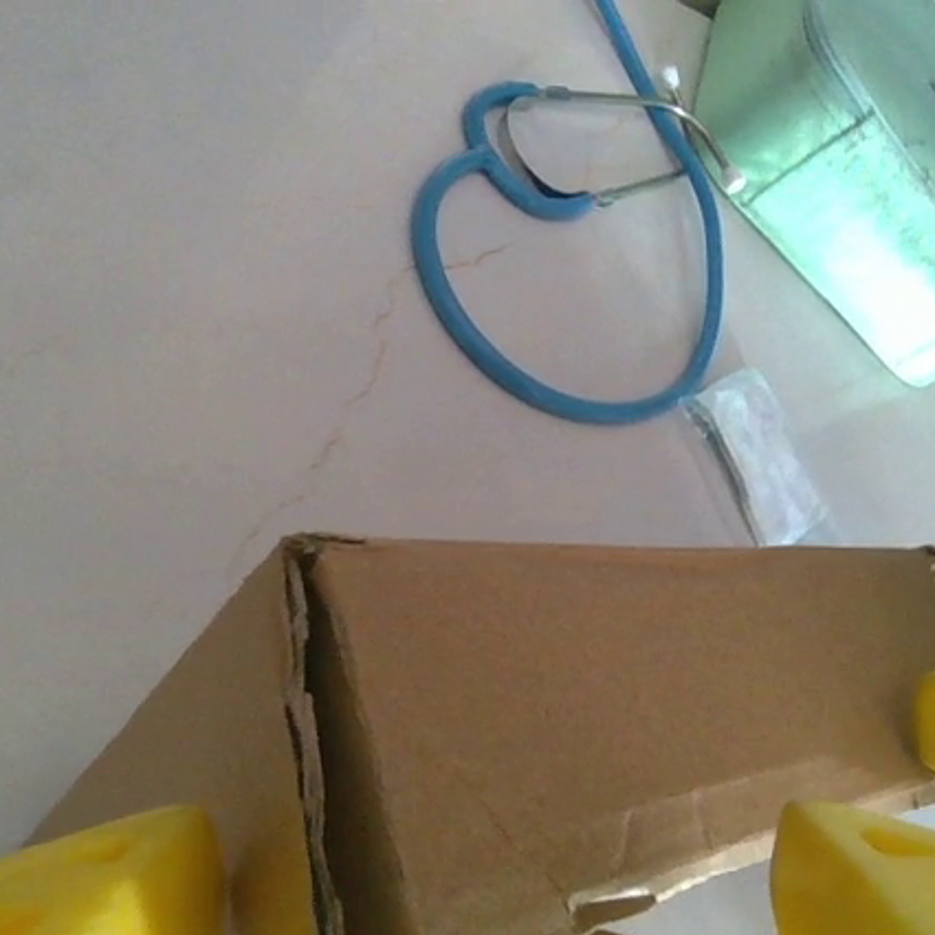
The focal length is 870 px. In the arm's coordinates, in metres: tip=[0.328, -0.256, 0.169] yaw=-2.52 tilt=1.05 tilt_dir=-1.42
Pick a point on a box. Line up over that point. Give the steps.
Box: pixel (458, 753)
Spot straight below the gripper: (495, 848)
Gap right in the image ≈ -0.008 m
Gap up in the image ≈ 0.009 m
Image right, in the arm's axes = (cos(yaw), sin(yaw)) = (cos(-2.52), sin(-2.52)) = (-0.813, -0.582)
Image up, in the arm's axes = (-sin(yaw), cos(yaw)) = (0.582, -0.813)
Move = gap right × image right + gap up × image up = -0.008 × (-0.813, -0.582) + 0.009 × (0.582, -0.813) = (0.012, -0.003) m
Goal = tip + move = (0.328, -0.256) + (0.012, -0.003) = (0.340, -0.259) m
Distance to move = √(0.012² + (-0.003)²) = 0.012 m
Already lined up (within 0.02 m)? 0.012 < 0.02, so yes
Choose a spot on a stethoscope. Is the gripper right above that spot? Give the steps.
Stethoscope: pixel (507, 170)
Spot straight below the gripper: (495, 848)
Gap right in the image ≈ 0.114 m
Gap up in the image ≈ 0.288 m
Image right, in the arm's axes = (cos(yaw), sin(yaw)) = (cos(-2.52), sin(-2.52)) = (-0.813, -0.582)
Image up, in the arm's axes = (-sin(yaw), cos(yaw)) = (0.582, -0.813)
Move = gap right × image right + gap up × image up = 0.114 × (-0.813, -0.582) + 0.288 × (0.582, -0.813) = (0.075, -0.300) m
Goal = tip + move = (0.328, -0.256) + (0.075, -0.300) = (0.403, -0.556) m
Distance to move = √(0.075² + (-0.300)²) = 0.309 m
Lined up (within 0.02 m)? 0.309 ≥ 0.02, so no
